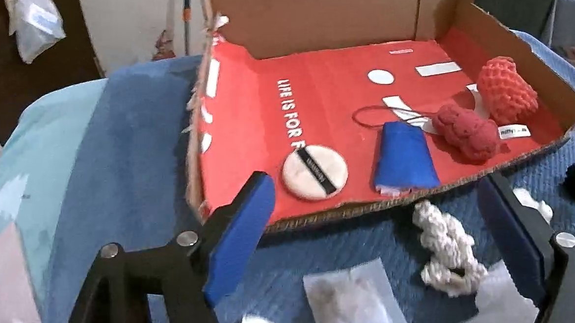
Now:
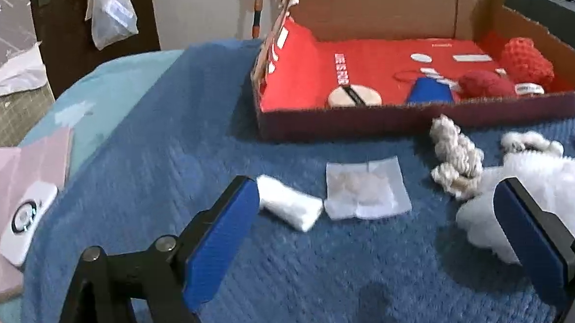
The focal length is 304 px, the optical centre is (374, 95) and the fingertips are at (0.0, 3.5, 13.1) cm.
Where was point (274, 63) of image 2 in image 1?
[209, 130]
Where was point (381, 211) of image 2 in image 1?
out of view
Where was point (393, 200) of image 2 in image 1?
[387, 318]
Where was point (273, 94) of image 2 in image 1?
[214, 177]
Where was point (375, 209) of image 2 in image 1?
out of view
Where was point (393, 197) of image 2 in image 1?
[386, 315]
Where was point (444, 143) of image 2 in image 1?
[432, 240]
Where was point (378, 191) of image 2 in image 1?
[369, 311]
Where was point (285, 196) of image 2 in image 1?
out of view
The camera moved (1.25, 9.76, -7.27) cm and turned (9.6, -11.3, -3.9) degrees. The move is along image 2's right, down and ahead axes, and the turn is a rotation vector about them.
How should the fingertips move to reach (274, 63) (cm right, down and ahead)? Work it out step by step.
In image 1: (209, 130)
Lens distortion: large, but it has little effect on this depth
Corrected for the turn = (209, 130) rotated by (-9.6, 11.3, 3.9) degrees = (273, 169)
Parallax in y = 169 - 63 = 106 px
Pixels from centre = 169 - 95 = 74 px
Depth = (focal length * move down - pixels from centre * move ahead) / parallax = (304 * 9.76 - 74 * (-7.27)) / 106 = (2967.04 - (-537.98)) / 106 = 3505.02 / 106 = 33.1 cm
Right of the camera ~ -11.4 cm
Down from the camera ~ -3.6 cm
Offset = (right, down, depth) - fingertips = (-11.4, -3.6, 33.1) - (0.0, 3.5, 13.1) = (-11.4, -7.1, 20.0) cm
Between the fingers? no
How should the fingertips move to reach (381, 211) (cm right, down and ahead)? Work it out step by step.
In image 1: out of view, so can't triangulate
Depth ~ 18.9 cm
Right of the camera ~ 0.5 cm
Down from the camera ~ 7.6 cm
Offset = (right, down, depth) - fingertips = (0.5, 7.6, 18.9) - (0.0, 3.5, 13.1) = (0.5, 4.1, 5.8) cm
Between the fingers? no
